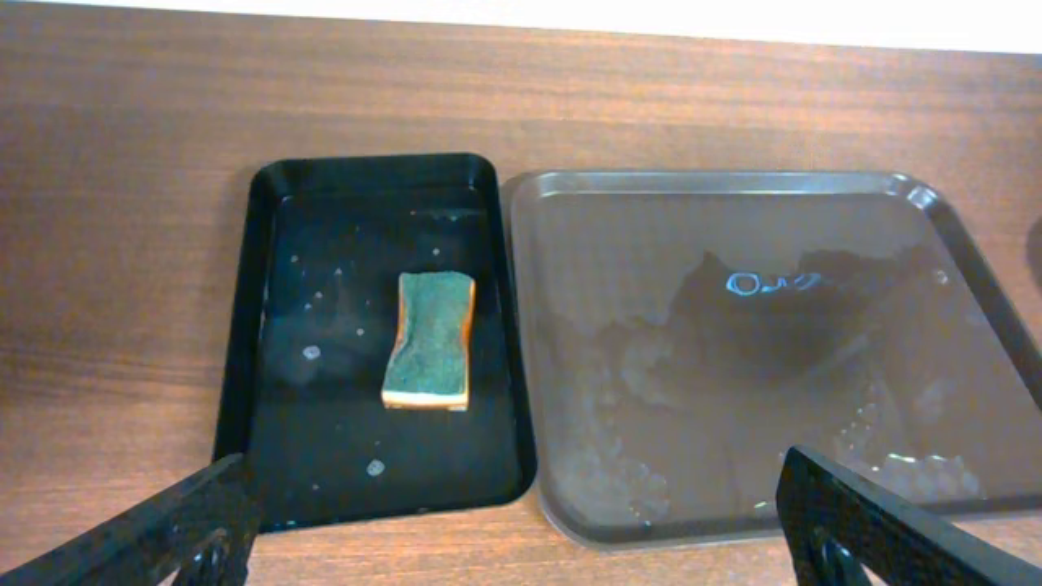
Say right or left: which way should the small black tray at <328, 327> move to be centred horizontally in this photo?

right

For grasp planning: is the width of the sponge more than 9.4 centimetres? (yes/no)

no

